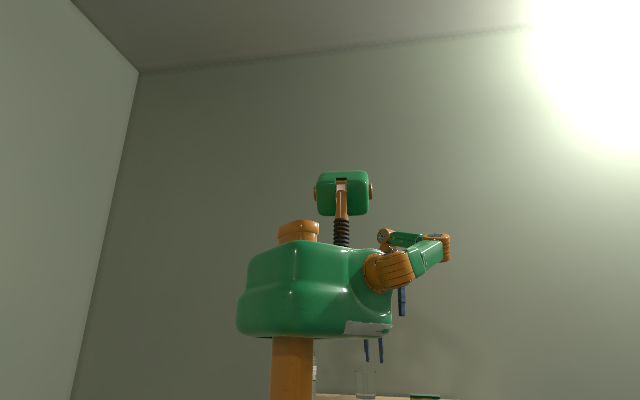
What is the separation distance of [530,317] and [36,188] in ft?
6.823

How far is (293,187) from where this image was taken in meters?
1.983

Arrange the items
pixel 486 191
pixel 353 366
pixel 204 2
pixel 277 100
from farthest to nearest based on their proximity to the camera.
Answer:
pixel 277 100 → pixel 204 2 → pixel 486 191 → pixel 353 366

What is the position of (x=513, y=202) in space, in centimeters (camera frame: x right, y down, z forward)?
(83.1, 1.1, 175.3)

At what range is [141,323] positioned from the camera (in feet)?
6.215

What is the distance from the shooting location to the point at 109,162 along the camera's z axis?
85.13 inches

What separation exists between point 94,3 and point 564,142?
227.4cm

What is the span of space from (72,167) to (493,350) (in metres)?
2.000

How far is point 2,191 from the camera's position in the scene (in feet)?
5.154

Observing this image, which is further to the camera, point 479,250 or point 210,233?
point 210,233

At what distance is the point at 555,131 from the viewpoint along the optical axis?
1.824 meters

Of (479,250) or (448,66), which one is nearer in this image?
(479,250)

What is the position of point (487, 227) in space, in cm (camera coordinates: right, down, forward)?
(71.3, 11.7, 173.8)

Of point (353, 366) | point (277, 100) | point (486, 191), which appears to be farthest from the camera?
point (277, 100)

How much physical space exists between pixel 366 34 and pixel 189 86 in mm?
1032

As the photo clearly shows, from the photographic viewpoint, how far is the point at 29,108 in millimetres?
1704

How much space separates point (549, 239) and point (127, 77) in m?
2.318

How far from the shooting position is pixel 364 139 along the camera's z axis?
1997 mm

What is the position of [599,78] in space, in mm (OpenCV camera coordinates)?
(1280, -556, 1869)

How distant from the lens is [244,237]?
1.942 meters

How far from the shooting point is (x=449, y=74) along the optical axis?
2.029 m

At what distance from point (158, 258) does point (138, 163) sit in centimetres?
56.7

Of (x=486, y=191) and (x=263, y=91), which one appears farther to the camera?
(x=263, y=91)
